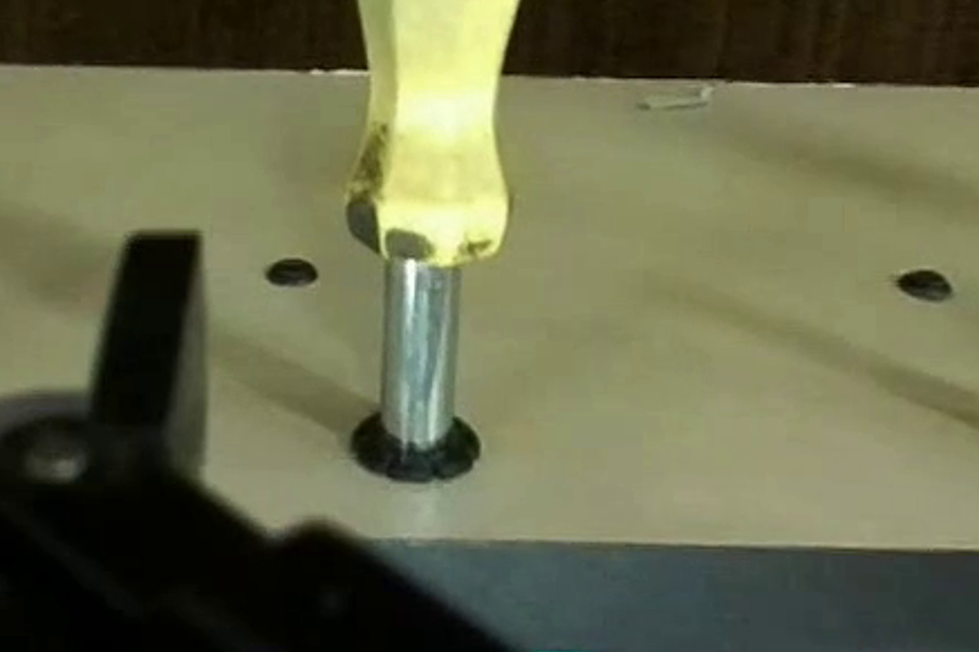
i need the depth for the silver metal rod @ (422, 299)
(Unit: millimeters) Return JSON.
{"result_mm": 326}
